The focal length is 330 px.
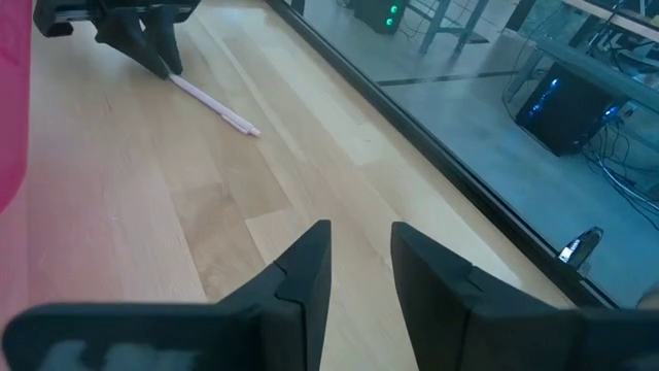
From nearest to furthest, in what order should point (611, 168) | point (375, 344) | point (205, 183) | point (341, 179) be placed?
1. point (375, 344)
2. point (205, 183)
3. point (341, 179)
4. point (611, 168)

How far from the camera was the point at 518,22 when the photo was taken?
297.2 cm

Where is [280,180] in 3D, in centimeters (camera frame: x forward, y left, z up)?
(32.2, 4.6, 0.5)

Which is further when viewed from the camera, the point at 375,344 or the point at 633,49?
the point at 633,49

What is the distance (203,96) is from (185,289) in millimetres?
239

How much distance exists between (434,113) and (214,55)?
91.94 inches

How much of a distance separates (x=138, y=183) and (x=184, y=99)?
0.14 m

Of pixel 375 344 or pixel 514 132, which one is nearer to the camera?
pixel 375 344

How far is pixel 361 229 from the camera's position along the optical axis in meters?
0.30

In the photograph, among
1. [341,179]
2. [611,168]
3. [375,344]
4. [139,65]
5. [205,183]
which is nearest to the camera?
[375,344]

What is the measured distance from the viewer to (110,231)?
0.24 metres

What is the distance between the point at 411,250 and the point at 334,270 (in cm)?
18.9

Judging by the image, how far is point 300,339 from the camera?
0.06m

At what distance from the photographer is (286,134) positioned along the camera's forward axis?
38.0 centimetres

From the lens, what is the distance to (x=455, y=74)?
3.12 meters

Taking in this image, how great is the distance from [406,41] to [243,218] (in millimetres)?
3503

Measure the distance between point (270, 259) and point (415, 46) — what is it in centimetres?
354.1

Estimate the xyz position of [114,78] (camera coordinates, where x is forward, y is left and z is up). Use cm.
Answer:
(37.1, 24.0, 12.0)

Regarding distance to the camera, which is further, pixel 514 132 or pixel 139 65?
pixel 514 132

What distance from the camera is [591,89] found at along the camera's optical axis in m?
2.38

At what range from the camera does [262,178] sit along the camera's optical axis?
31.8cm

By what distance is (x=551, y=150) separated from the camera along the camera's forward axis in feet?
8.48

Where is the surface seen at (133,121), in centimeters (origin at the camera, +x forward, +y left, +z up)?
(32.9, 19.4, 6.4)
